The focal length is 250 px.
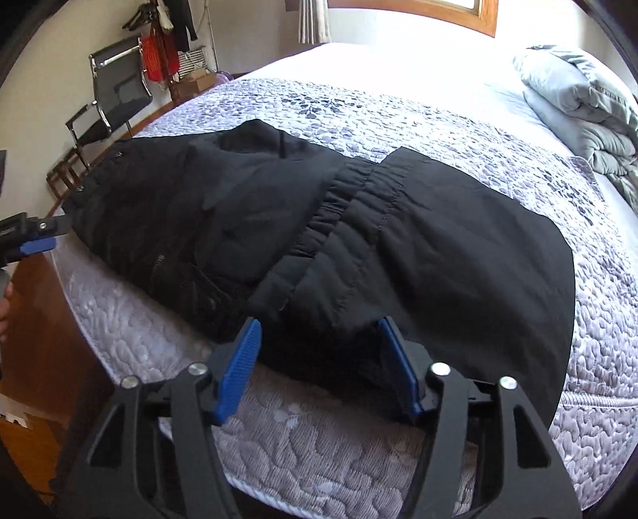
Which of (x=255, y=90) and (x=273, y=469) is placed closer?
(x=273, y=469)

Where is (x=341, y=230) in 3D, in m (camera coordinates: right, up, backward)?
(0.012, 0.018, -0.138)

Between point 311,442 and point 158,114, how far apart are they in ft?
8.395

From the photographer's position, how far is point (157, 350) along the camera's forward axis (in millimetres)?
171

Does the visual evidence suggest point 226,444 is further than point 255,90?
No

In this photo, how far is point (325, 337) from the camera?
0.119 metres

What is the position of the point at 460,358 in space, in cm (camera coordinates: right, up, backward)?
(7.6, -5.1, -11.0)

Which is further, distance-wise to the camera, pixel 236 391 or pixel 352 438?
pixel 352 438

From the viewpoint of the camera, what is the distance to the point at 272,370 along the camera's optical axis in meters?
0.160

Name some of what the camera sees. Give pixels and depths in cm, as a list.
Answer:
- pants (359,247): 13.3 cm

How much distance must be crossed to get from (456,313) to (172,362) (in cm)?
21.1

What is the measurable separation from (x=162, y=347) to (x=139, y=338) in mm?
33

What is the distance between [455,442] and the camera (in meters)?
0.042

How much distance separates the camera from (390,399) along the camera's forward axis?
0.479ft

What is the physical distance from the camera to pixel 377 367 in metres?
0.120

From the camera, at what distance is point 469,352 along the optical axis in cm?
11.0

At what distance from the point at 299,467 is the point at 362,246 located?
15.7 cm

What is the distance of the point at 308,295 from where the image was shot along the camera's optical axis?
121mm
